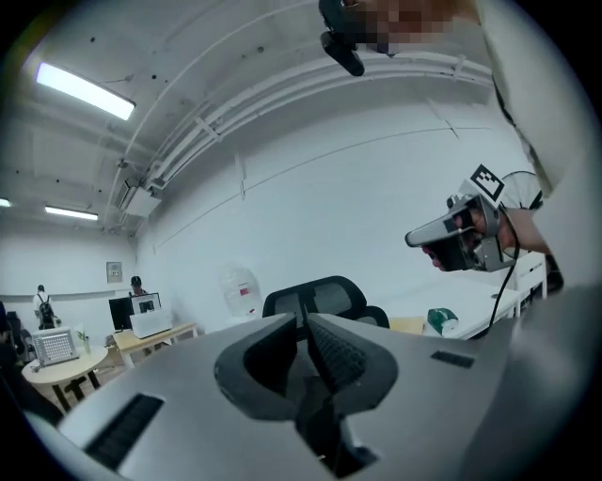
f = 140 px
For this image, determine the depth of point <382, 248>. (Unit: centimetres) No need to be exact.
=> 111
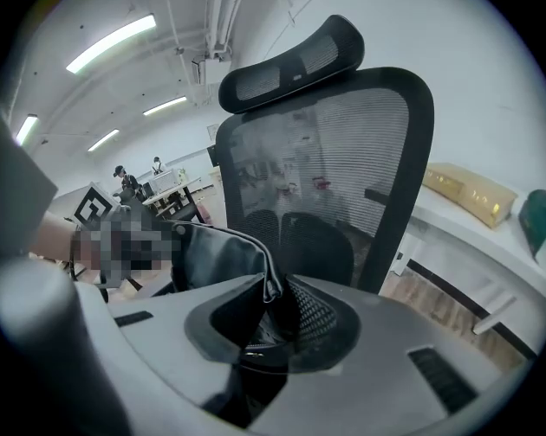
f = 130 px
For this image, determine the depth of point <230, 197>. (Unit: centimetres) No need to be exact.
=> 40
